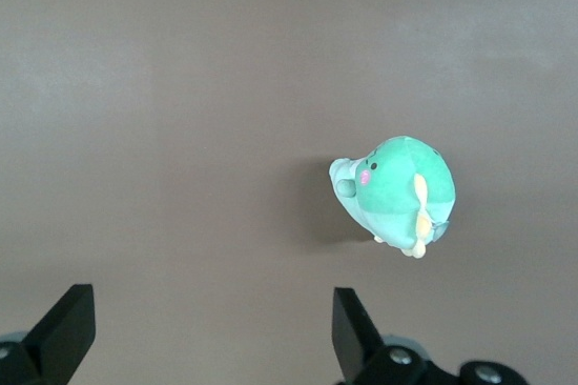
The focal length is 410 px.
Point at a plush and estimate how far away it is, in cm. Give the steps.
Location: (396, 189)
Edges: (366, 156), (443, 233)
Apparent size = sqrt((443 - 366)^2 + (233 - 156)^2) = 109 px
Actual size: about 11.3 cm
Depth = focal length * actual size / apparent size = 410 * 11.3 / 109 = 42.5 cm
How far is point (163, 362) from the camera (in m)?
0.626
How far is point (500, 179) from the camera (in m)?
0.596
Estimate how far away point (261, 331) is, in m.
0.620
